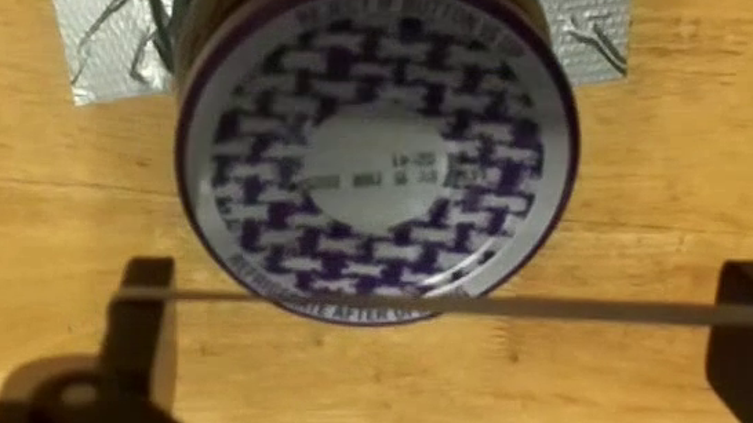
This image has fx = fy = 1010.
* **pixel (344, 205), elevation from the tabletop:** 5.4 inches
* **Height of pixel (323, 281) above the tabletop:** 5.4 inches
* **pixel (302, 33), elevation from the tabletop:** 5.4 inches
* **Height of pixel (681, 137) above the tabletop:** 0.0 inches
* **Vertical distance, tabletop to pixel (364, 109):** 5.4 inches
